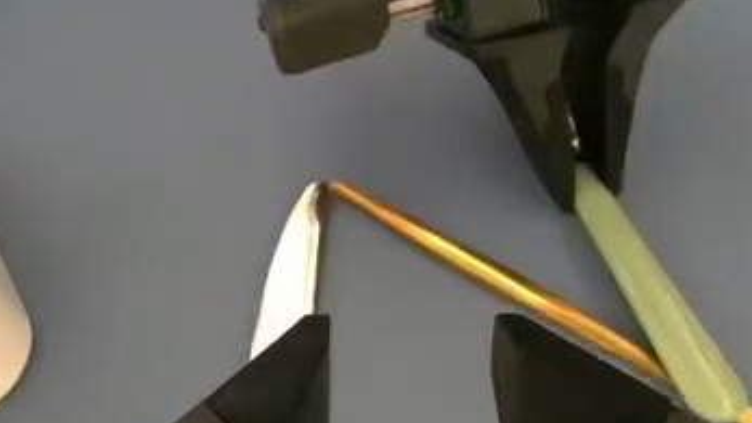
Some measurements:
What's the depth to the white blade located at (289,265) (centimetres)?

The z-distance from the camera to the white blade located at (289,265) is 24.6 centimeters.

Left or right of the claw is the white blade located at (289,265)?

Relative to the gripper, the white blade located at (289,265) is on the left.

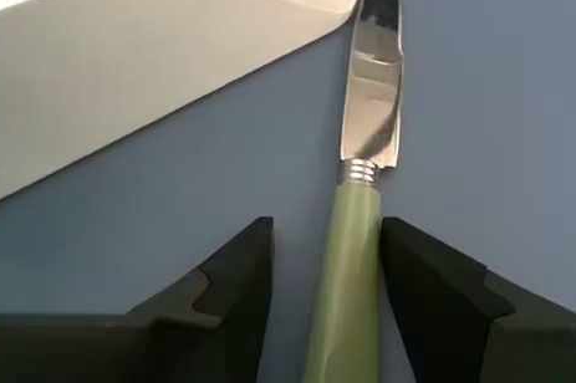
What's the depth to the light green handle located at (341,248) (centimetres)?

The z-distance from the camera to the light green handle located at (341,248) is 9.9 centimeters.

